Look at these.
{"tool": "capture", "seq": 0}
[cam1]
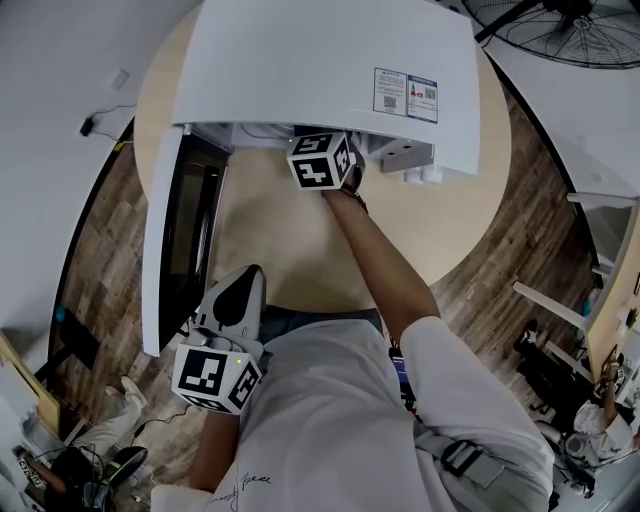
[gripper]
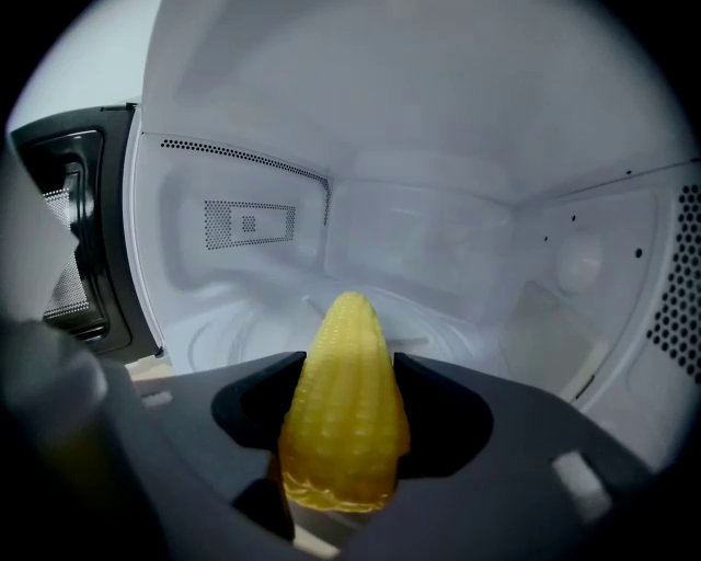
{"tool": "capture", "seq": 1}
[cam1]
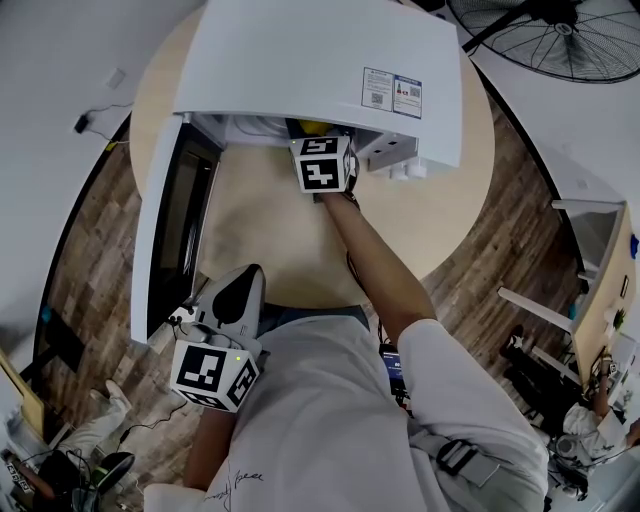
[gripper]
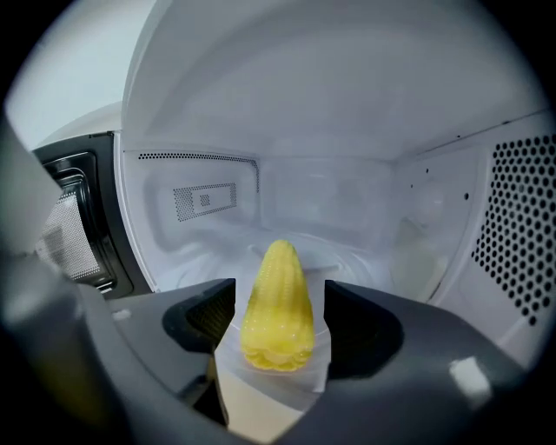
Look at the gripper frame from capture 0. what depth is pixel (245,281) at 19.4 centimetres
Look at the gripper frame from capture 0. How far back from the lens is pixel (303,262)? 28.4 centimetres
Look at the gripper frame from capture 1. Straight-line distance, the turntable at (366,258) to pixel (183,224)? 32.0 centimetres
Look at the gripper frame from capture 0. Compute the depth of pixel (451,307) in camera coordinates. 21.6 centimetres
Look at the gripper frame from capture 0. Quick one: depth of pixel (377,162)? 19.6 centimetres
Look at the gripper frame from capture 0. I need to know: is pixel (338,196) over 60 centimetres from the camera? no
